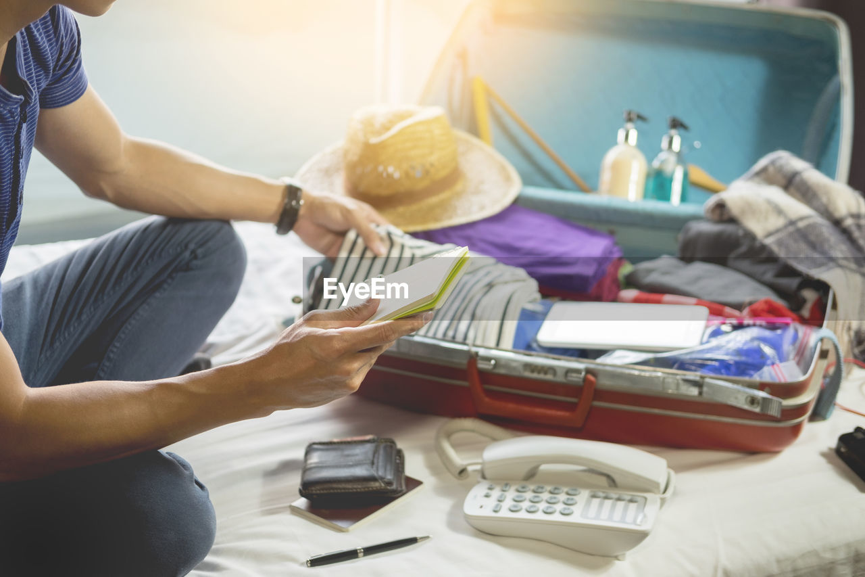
[INFO] 3D distance between the black pen seen at (361, 551) and the white landline telephone seen at (561, 502): 0.6 ft
[INFO] the black pen camera range: 3.6 ft
[INFO] distance the straw hat seen at (414, 169) to the small notebook seen at (352, 515): 2.2 ft
